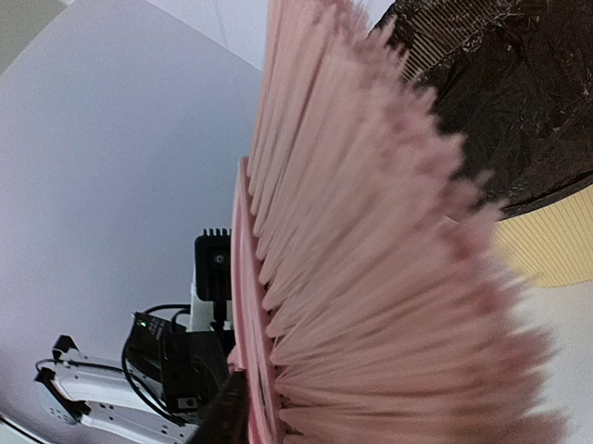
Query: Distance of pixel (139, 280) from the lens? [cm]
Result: 61.1 centimeters
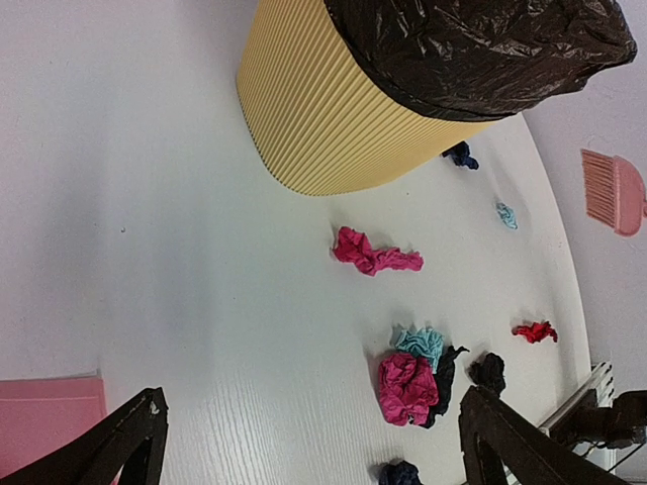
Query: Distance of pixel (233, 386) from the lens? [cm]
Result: 26.1 centimeters
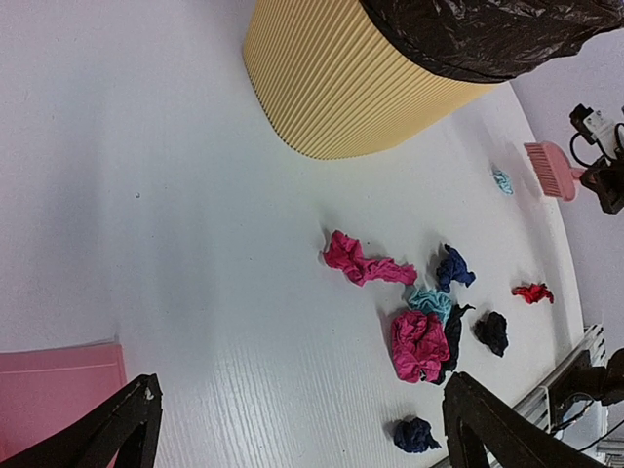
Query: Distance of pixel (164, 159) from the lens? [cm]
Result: 27.6 centimeters
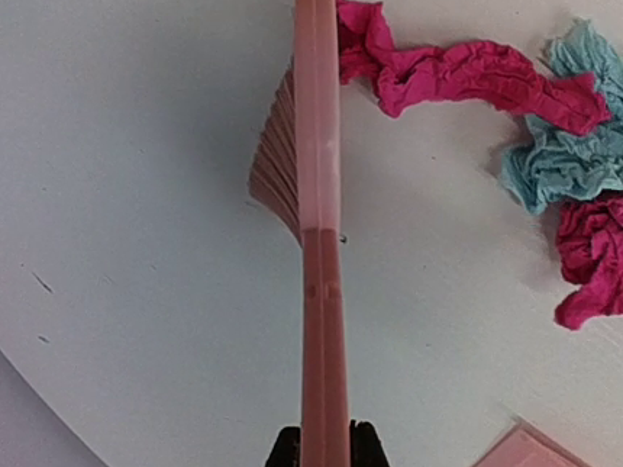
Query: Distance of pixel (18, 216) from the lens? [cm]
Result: 33.9 centimeters
